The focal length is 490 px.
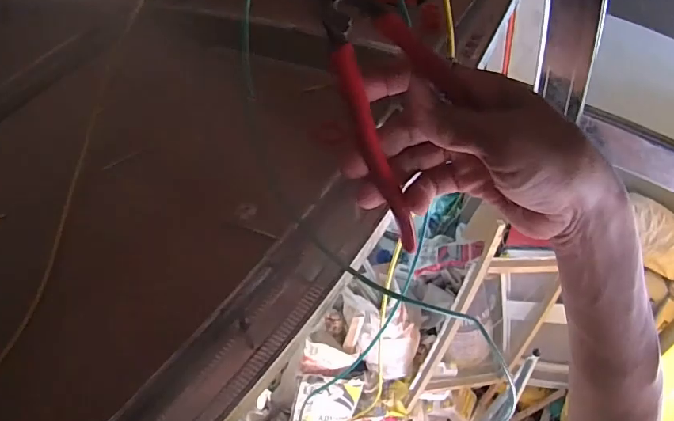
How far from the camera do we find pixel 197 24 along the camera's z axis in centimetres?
44.7

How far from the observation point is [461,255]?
122.43 inches

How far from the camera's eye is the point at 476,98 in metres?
0.246

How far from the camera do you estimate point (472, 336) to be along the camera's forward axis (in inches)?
109.09

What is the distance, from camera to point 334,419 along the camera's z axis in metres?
2.802

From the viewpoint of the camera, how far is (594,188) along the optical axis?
23.2cm

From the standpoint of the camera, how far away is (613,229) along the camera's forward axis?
0.249m
